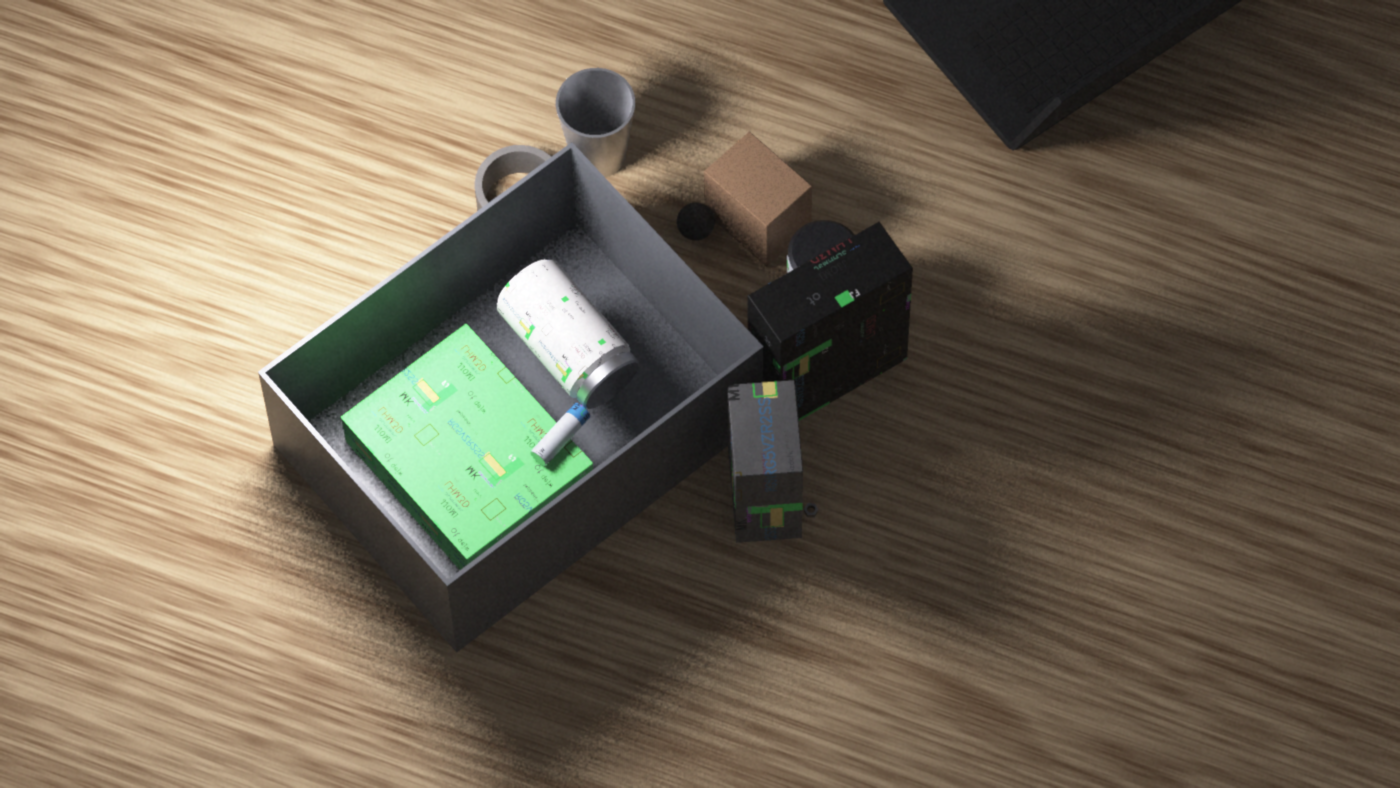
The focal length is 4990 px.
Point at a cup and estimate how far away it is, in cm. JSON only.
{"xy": [597, 116], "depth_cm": 521.3}
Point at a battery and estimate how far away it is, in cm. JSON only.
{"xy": [560, 434], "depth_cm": 500.0}
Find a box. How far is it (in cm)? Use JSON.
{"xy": [835, 319], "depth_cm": 493.0}
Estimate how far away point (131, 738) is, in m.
4.95
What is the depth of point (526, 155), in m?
5.18
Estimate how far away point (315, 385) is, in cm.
504.1
